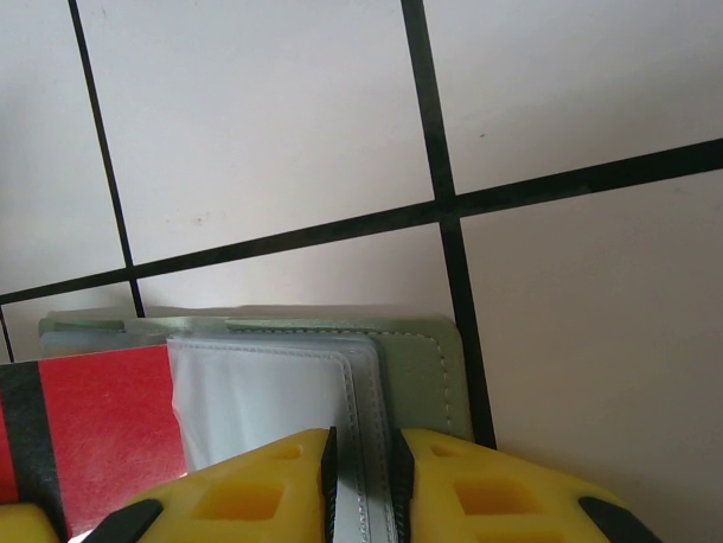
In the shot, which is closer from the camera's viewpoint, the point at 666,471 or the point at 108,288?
the point at 666,471

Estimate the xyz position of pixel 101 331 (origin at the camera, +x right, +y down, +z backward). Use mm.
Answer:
(-82, 19, -146)

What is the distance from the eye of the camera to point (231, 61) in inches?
4.09

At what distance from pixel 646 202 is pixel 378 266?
4.6cm

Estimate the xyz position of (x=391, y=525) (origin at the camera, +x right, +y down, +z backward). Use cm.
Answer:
(0.6, 5.1, -9.3)

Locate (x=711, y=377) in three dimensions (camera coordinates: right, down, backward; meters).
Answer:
(0.050, 0.015, -0.066)

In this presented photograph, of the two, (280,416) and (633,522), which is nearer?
(633,522)

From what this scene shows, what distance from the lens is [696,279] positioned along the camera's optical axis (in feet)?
0.214

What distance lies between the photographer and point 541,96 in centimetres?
7.2

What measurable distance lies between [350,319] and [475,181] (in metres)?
0.038

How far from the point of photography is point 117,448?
0.119 metres

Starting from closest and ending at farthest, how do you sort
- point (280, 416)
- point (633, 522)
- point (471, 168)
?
point (633, 522) < point (471, 168) < point (280, 416)

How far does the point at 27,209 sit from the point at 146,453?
104 millimetres

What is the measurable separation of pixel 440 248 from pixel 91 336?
121 millimetres

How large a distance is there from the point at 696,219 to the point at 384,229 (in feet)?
0.161

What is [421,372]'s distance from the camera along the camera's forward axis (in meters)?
0.088

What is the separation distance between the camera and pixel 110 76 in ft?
0.418

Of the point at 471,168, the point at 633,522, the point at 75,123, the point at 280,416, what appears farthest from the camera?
the point at 75,123

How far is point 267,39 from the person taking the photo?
98 mm

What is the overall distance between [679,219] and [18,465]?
0.506 ft

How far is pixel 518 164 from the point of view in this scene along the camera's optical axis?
75 millimetres

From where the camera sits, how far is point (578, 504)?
61 millimetres

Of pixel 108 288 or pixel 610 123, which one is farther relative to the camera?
pixel 108 288
